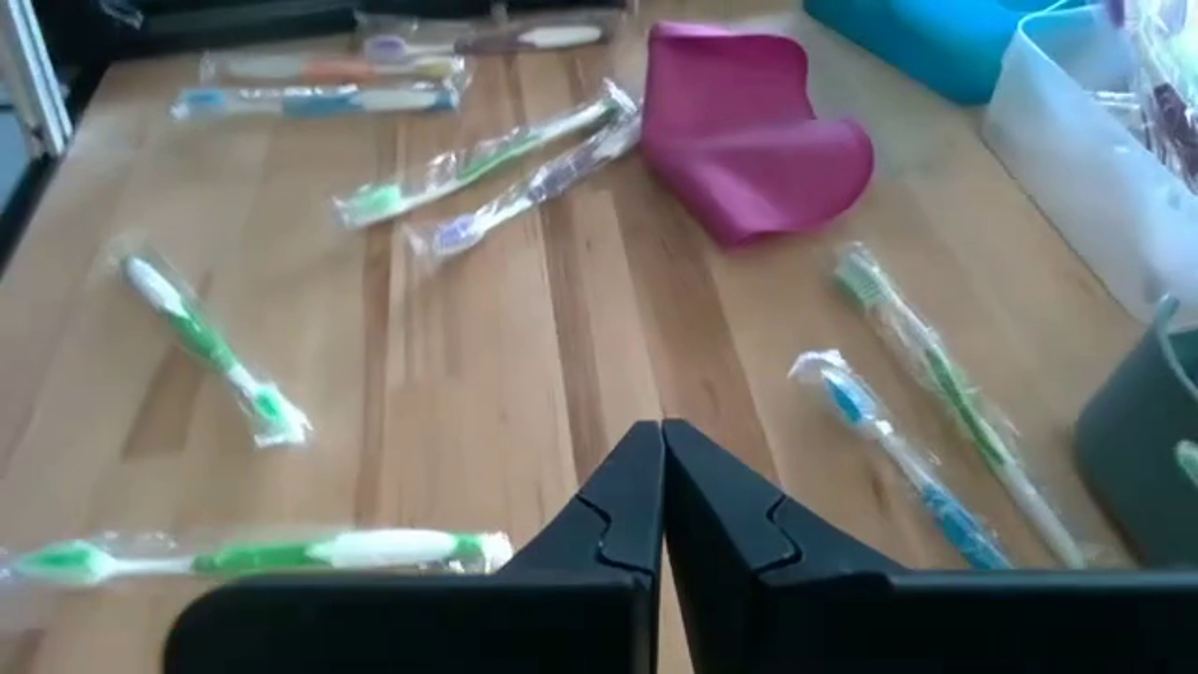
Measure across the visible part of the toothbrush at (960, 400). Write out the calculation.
Physical size ≈ 16.7 cm
Opposite edges: (845, 255), (1085, 557)
Size in pixels = √((1085 - 845)² + (557 - 255)²) = 386 px
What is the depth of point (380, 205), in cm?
35.7
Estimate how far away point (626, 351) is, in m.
0.30
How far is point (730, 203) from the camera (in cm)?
33.0
